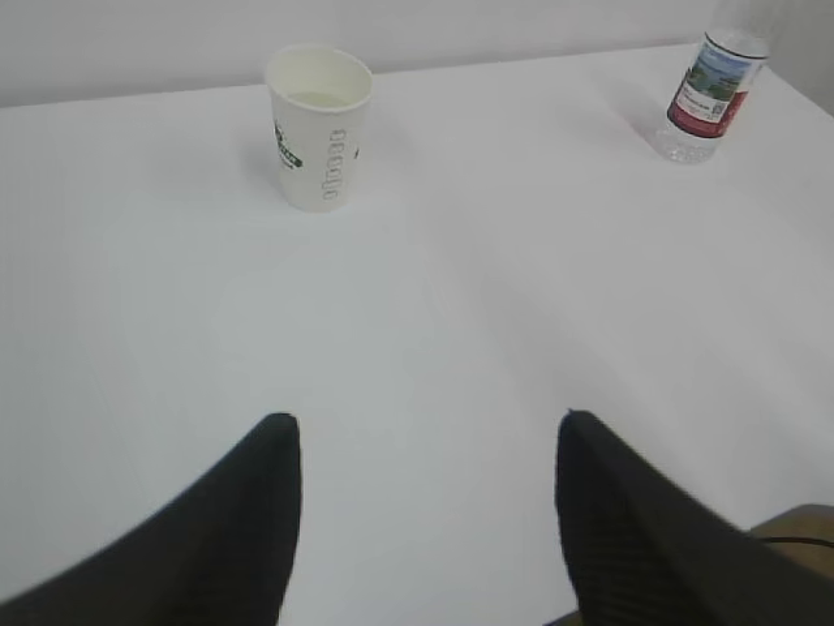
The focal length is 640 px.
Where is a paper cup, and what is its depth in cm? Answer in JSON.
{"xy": [319, 85], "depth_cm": 54.5}
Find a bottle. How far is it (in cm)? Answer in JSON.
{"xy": [736, 44], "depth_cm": 59.9}
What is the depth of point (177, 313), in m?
0.472
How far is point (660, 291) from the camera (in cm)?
55.4
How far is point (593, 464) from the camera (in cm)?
10.0
